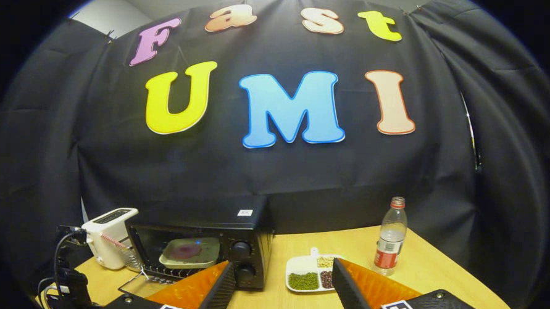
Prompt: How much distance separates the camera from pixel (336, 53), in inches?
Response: I'd estimate 27 inches.

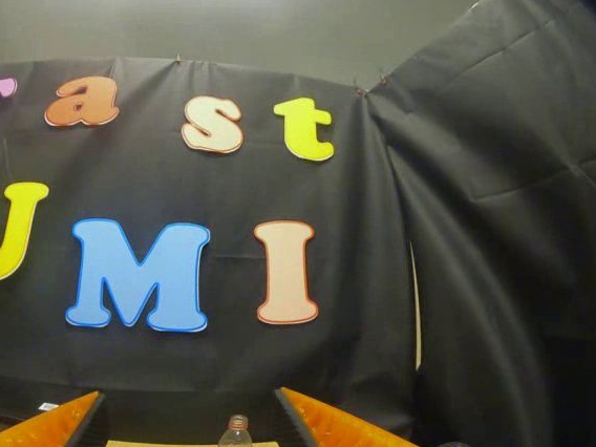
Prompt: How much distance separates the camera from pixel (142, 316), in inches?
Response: I'd estimate 27 inches.

